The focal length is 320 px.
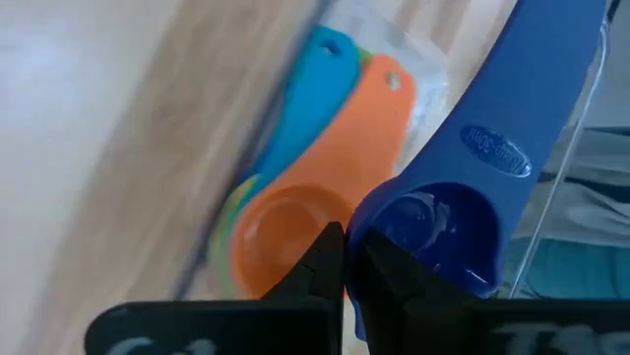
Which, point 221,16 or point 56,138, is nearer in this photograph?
point 56,138

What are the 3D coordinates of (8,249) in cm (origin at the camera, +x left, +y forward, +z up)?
(15.1, 15.4, -3.4)

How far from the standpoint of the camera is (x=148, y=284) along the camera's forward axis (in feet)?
0.604

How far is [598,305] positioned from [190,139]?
0.617ft

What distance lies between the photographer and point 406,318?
0.184 ft

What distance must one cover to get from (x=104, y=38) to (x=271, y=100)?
0.093 metres

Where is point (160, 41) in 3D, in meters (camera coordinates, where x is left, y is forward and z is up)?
(0.086, 0.173, 0.076)

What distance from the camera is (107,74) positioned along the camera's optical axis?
16.4cm

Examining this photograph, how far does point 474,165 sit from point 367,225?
37 mm

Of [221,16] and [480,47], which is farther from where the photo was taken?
[480,47]

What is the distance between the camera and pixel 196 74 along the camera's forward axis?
0.183 meters

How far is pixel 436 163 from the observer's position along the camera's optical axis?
93mm

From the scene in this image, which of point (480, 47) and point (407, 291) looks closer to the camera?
point (407, 291)

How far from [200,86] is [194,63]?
0.042 feet

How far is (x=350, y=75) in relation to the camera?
0.154 metres

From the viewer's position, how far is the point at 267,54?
200 millimetres

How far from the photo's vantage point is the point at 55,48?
0.505 feet
